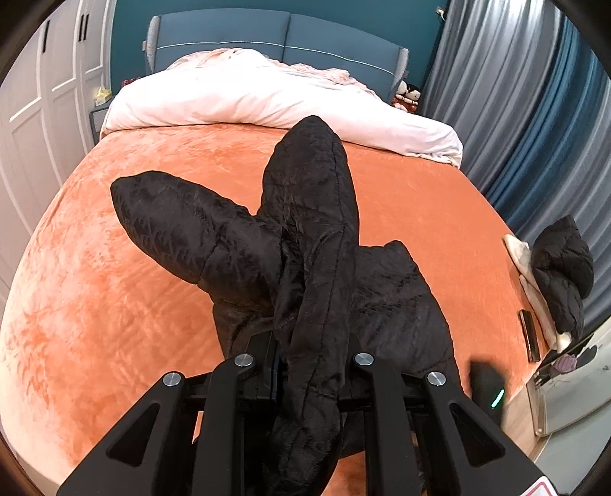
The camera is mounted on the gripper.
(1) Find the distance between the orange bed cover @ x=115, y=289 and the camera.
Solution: I'd say 30 cm.
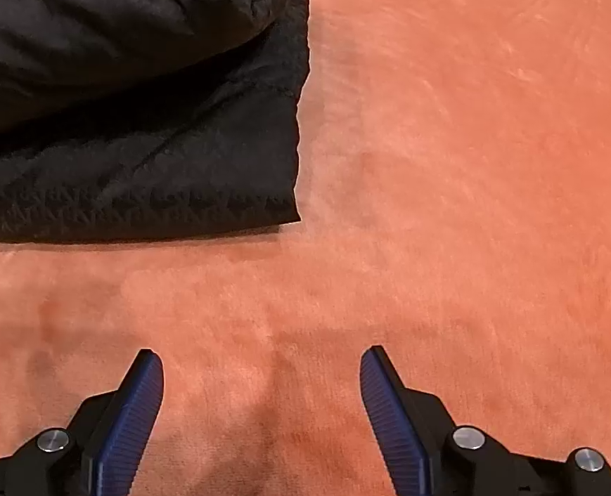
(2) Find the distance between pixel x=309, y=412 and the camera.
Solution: I'd say 14 cm.
